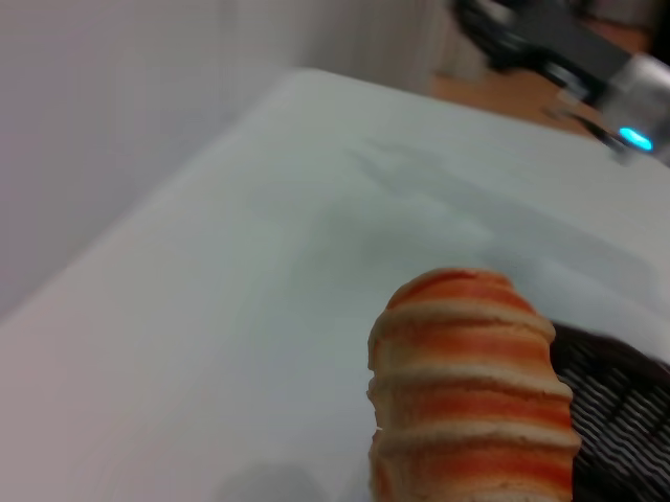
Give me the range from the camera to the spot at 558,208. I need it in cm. Approximately 73.9 cm.
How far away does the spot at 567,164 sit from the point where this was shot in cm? Approximately 80.1 cm.
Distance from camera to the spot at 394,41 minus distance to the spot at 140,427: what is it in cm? Approximately 80.3 cm.
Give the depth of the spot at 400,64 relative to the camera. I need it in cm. Approximately 140.5 cm.
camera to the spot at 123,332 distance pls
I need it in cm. Approximately 58.4 cm.
